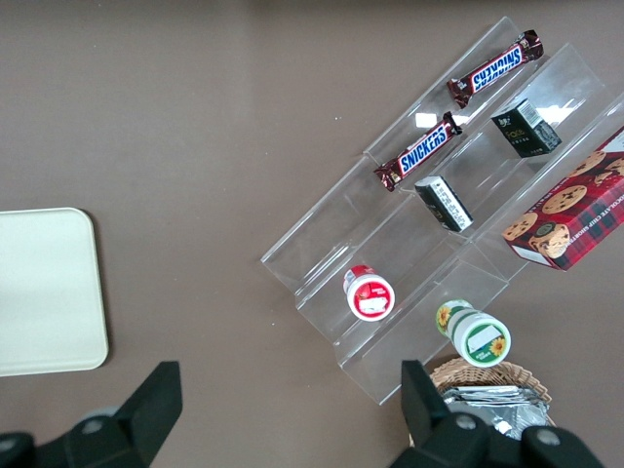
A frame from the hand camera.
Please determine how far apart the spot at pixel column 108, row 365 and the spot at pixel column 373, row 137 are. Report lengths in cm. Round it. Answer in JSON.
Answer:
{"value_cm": 56}
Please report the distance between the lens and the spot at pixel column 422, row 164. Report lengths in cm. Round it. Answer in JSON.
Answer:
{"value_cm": 57}
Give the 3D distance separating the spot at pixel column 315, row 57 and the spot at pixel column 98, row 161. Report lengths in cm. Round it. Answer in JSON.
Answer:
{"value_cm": 36}
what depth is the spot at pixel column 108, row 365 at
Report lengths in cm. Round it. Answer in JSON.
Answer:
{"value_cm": 63}
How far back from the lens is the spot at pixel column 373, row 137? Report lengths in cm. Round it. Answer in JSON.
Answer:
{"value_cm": 60}
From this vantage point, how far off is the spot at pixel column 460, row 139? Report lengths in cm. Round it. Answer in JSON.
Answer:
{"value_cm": 58}
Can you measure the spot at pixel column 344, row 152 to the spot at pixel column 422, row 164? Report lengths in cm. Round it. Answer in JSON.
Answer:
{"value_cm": 12}
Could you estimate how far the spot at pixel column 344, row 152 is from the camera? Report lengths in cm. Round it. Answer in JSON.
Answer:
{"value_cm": 60}
